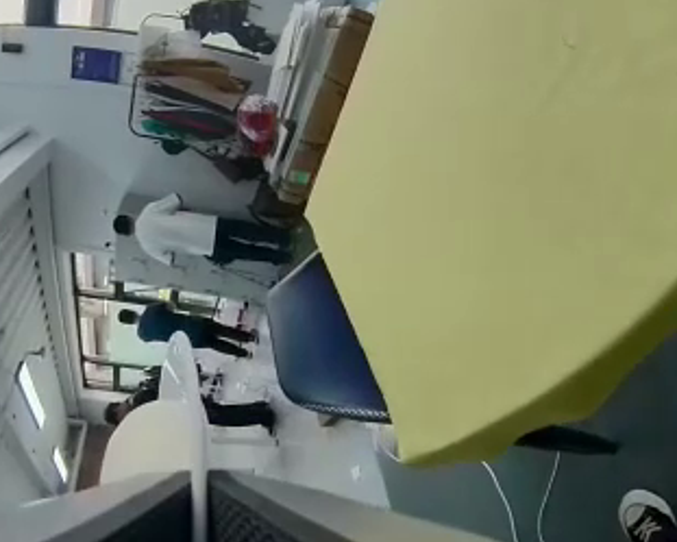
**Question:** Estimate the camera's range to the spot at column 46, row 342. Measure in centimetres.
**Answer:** 328.4 cm

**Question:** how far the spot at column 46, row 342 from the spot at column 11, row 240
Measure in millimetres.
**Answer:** 1963 mm

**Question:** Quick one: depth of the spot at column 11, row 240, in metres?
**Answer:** 2.188 m

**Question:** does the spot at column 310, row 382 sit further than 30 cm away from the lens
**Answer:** yes

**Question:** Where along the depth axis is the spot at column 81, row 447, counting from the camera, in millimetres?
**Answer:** 3732 mm

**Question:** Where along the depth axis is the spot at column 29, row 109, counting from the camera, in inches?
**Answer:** 81.7 in

